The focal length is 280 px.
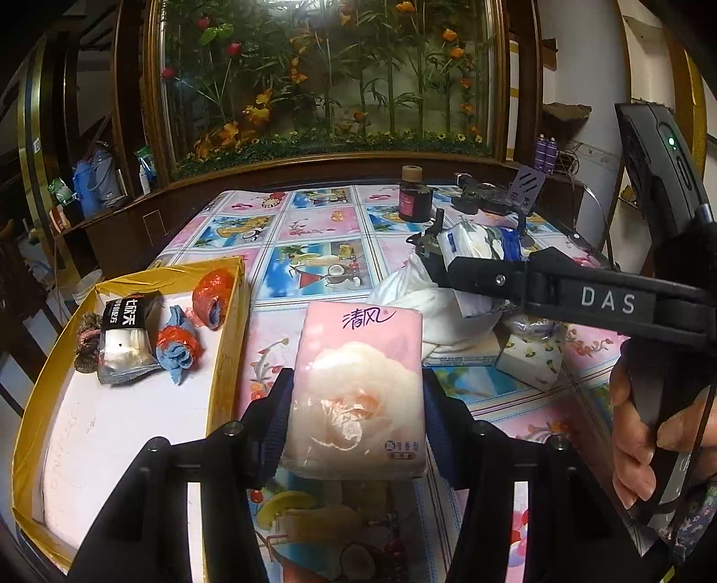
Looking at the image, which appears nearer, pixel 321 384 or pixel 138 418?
pixel 321 384

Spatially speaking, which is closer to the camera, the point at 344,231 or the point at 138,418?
the point at 138,418

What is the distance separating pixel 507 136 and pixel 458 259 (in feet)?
5.115

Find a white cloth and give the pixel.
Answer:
[425, 305]

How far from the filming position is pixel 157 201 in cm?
112.5

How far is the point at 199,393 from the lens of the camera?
0.626 feet

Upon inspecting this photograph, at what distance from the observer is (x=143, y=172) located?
1.052m

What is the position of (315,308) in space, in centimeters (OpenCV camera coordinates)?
(-1.9, 0.3, 12.7)

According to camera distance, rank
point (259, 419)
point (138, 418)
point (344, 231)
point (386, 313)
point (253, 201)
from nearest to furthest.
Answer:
point (259, 419) → point (386, 313) → point (138, 418) → point (344, 231) → point (253, 201)

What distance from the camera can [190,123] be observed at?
1.026 meters

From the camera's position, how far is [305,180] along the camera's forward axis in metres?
1.234

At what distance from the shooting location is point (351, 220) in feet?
1.512

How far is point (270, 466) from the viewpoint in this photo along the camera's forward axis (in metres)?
0.073

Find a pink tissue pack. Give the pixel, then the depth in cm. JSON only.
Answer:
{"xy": [356, 385], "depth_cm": 10.4}

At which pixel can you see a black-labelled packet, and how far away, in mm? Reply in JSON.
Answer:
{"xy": [125, 336], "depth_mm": 186}

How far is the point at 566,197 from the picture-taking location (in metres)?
1.203

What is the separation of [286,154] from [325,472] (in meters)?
1.420

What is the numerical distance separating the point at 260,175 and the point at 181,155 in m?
0.518

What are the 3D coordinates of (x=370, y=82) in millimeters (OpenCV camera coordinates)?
(67, -1084, 1044)

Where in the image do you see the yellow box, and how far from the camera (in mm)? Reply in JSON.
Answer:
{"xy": [224, 341], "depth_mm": 191}

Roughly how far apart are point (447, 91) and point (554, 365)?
151.3 cm
